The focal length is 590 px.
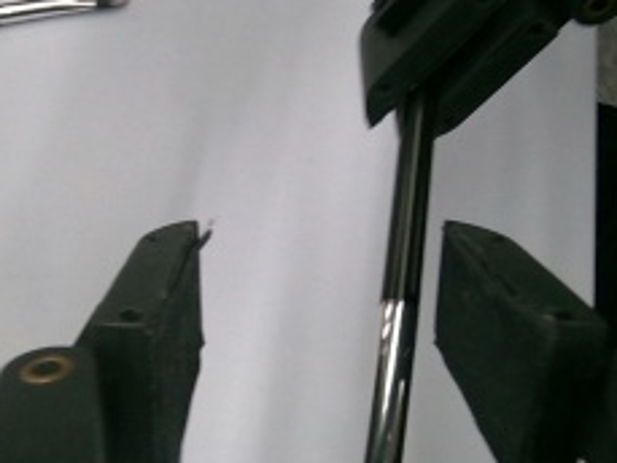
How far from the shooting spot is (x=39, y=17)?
234 mm

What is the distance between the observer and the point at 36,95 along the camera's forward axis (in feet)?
0.736

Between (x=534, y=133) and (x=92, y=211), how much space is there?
17.5 centimetres

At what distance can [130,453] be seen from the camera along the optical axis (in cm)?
7.4

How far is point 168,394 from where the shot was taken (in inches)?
3.02

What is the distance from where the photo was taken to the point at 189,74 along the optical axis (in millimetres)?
234

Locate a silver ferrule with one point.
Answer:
(392, 367)

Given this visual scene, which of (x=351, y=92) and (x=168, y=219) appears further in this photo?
(x=351, y=92)

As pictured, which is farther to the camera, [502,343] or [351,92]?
[351,92]

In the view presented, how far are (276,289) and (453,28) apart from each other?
11.8 cm

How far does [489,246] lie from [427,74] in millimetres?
48

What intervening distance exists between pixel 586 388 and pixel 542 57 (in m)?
0.209

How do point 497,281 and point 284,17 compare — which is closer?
point 497,281

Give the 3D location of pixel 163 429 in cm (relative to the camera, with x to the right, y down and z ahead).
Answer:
(-1.9, 2.6, 7.5)

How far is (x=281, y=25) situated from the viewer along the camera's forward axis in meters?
0.245

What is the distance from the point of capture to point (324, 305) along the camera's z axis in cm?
21.0

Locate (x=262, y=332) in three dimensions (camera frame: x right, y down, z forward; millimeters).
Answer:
(-16, 36, 205)

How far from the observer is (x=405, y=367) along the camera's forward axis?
0.097 metres
